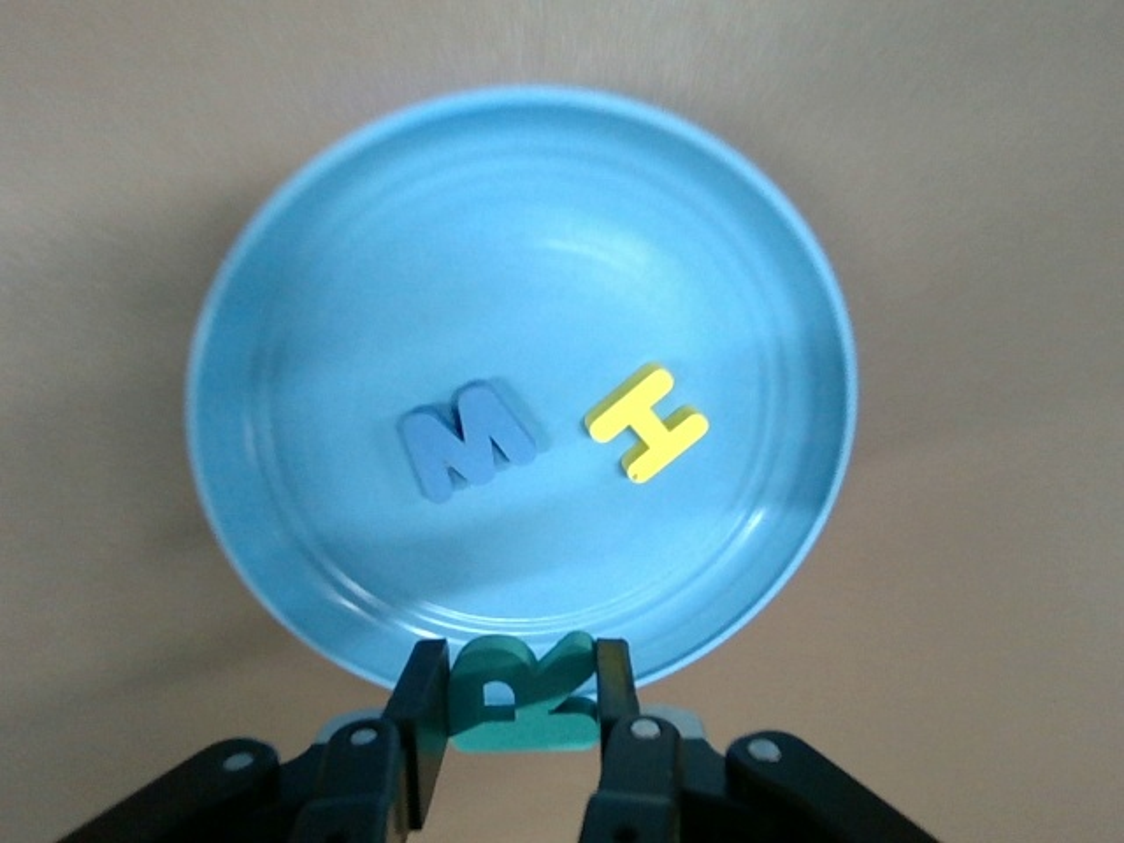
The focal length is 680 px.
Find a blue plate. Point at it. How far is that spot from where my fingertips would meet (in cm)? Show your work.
Where the fingertips would meet: at (521, 671), depth ≈ 16.4 cm
Blue plate: at (533, 244), depth ≈ 19.9 cm
Ahead = object depth - fingertip depth = 19.9 - 16.4 = 3.5 cm
Right of the fingertips ≈ 0.1 cm
Down from the fingertips ≈ -11.2 cm
Distance = √(ahead² + right² + down²) = √(3.5² + 0.1² + (-11.2)²) = 11.7 cm
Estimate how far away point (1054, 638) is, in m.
0.295
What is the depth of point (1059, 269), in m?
0.229
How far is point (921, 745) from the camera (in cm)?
31.0
